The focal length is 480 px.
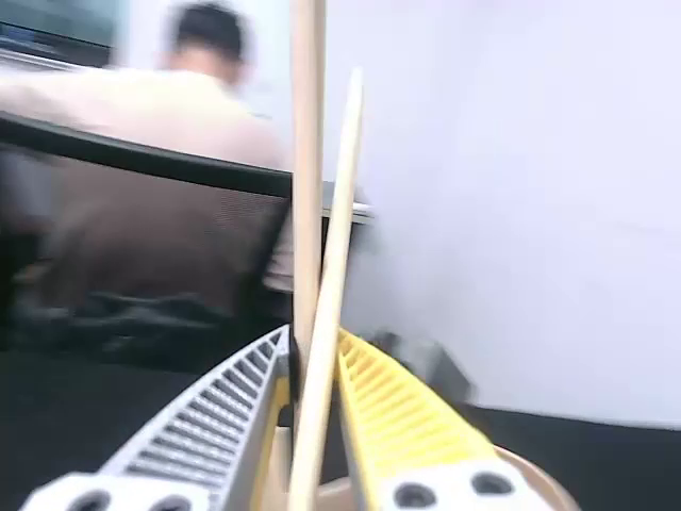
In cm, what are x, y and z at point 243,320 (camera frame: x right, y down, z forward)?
(-14.0, 11.7, 79.0)

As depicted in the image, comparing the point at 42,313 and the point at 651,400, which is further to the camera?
the point at 651,400

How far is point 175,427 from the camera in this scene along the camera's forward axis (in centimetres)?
8.7

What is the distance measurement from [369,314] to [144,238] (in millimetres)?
1583

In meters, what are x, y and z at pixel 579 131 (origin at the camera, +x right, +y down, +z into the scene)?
(0.665, -0.312, 1.290)

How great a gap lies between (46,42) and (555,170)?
2.49 meters

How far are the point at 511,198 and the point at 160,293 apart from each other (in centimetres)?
112.8

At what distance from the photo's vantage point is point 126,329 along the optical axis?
0.71 meters

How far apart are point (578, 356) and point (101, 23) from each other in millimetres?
2535

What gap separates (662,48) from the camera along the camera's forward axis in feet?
3.63

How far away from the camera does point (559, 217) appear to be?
1304 millimetres

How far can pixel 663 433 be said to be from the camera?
63.9cm

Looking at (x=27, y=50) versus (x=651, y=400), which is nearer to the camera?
(x=651, y=400)

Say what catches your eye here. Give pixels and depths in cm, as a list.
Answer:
- white wall [553, 192]: 133.5 cm

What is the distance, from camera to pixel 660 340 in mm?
1012

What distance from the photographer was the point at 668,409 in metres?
0.97

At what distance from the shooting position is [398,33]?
6.964 ft

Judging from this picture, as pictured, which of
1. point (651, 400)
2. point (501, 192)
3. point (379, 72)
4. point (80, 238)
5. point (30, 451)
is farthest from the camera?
point (379, 72)
